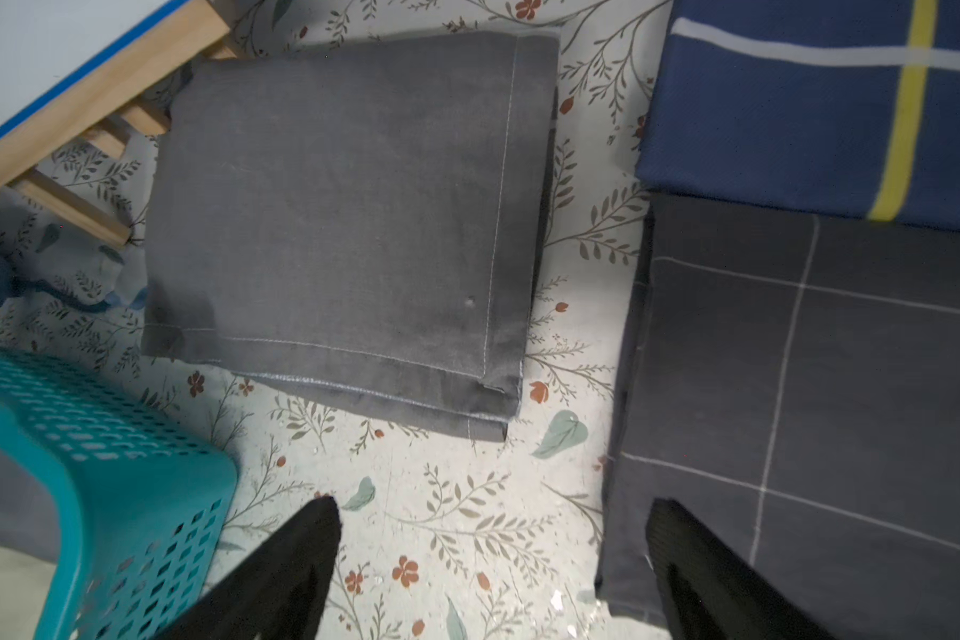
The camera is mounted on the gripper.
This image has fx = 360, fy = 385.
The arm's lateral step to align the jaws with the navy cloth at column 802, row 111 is 0.140 m to the right.
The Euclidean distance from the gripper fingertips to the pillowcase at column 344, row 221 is 0.154 m.
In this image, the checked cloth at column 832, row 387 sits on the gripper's right.
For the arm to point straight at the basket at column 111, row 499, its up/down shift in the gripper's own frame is 0.056 m down.
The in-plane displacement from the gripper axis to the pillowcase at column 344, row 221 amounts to 0.080 m to the left and 0.045 m up.
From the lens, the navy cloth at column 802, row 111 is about 0.165 m away.
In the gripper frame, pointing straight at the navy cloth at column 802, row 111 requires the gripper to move up.
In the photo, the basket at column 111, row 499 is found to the left of the gripper.
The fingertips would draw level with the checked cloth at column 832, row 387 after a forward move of 0.063 m.
